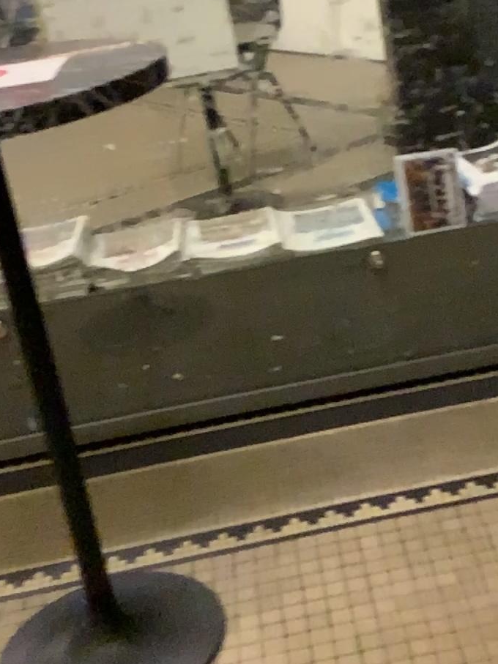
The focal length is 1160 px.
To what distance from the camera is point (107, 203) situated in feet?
9.57

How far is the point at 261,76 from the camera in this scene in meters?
2.76

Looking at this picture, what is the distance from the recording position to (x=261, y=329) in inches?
119

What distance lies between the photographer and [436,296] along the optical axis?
3.02 meters

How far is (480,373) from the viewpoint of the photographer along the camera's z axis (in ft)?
9.94

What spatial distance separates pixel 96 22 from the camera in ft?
8.86

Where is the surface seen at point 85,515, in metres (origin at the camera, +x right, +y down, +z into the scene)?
(-0.30, 0.34, 2.22)

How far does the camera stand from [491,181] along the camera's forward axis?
2919mm

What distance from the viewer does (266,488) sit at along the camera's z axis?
2.73m

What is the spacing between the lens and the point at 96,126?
286 centimetres
